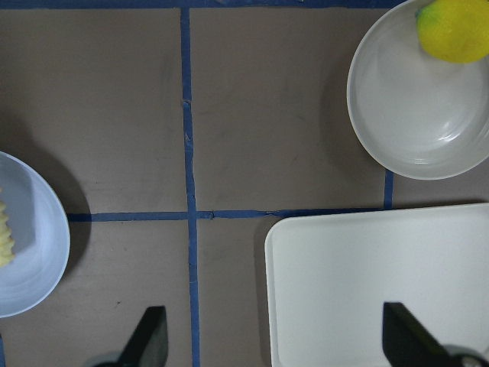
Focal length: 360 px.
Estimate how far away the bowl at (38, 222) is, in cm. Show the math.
Physical size ≈ 15.7 cm
Edges: (34, 171), (34, 305)
Size in the image = 305 - 171 = 134 px
Depth = focal length * physical size / size in the image = 360 * 15.7 / 134 = 42.2 cm
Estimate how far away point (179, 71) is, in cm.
40.1
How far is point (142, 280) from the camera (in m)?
0.437
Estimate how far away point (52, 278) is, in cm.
41.1
